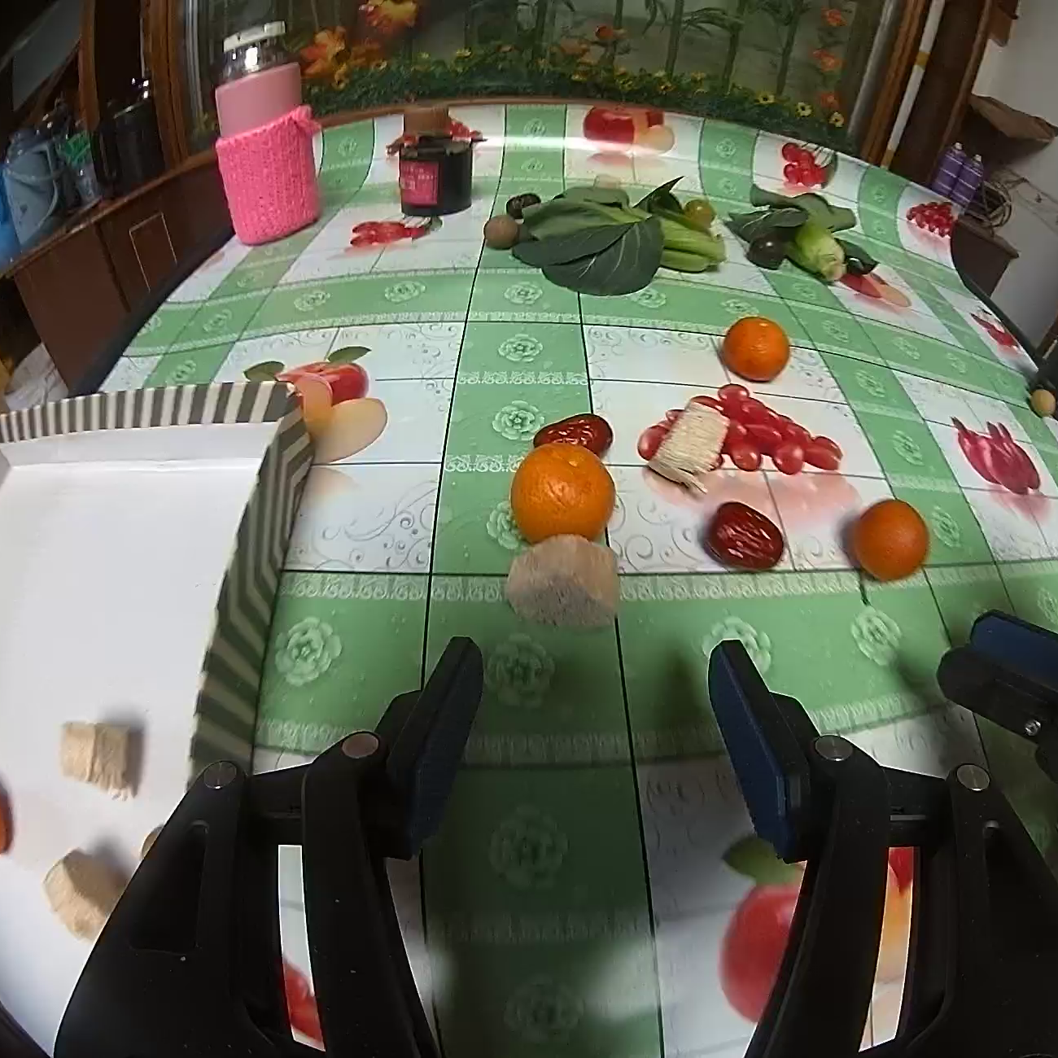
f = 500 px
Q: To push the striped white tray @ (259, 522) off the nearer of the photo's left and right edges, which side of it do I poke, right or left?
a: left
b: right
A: b: right
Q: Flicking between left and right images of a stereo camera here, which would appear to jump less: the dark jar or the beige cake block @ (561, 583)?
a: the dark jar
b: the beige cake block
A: a: the dark jar
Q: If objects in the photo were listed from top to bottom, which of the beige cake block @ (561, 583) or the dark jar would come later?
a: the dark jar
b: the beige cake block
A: b: the beige cake block
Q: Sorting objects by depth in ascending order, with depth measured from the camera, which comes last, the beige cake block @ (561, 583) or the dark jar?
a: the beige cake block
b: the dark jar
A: b: the dark jar
